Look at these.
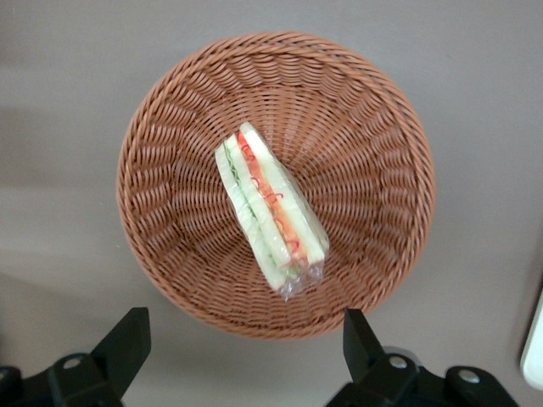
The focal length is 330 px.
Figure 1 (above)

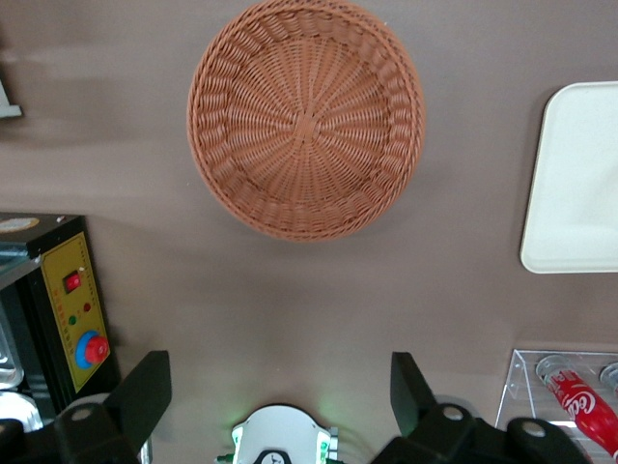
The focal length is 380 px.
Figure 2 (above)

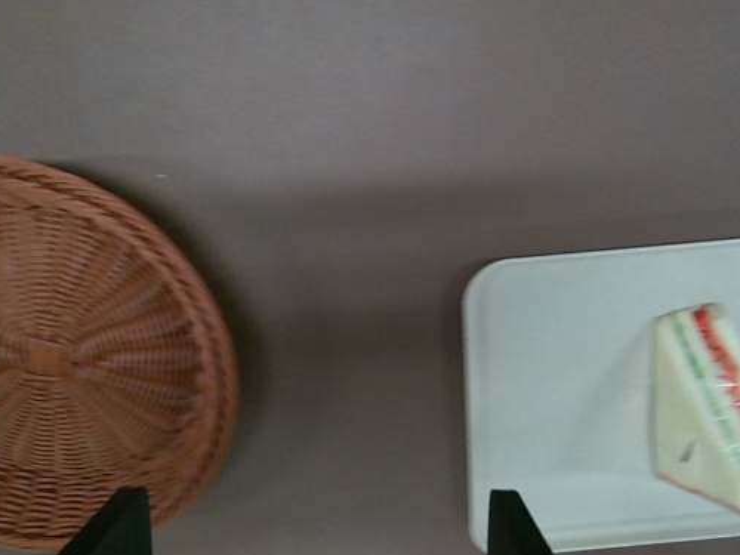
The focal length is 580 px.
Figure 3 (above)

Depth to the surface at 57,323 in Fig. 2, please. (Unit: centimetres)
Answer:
Roughly 52.2 centimeters
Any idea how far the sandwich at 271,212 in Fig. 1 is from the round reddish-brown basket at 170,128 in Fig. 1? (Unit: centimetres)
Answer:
Roughly 13.8 centimeters
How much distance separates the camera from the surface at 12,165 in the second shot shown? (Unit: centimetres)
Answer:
Roughly 55.8 centimeters
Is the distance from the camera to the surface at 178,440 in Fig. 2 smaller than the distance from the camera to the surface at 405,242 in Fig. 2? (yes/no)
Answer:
No
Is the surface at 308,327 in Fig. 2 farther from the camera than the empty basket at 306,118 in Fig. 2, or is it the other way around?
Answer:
The surface at 308,327 in Fig. 2
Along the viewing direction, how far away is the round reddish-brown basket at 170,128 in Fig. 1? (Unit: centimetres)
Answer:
Roughly 31.5 centimeters
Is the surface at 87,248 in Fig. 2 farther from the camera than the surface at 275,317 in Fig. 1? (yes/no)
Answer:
Yes
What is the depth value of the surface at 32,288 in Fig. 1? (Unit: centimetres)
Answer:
Roughly 40.4 centimeters
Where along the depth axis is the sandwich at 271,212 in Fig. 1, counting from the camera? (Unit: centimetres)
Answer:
Roughly 25.8 centimeters
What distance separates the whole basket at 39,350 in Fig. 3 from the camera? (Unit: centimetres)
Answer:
Roughly 42.3 centimeters
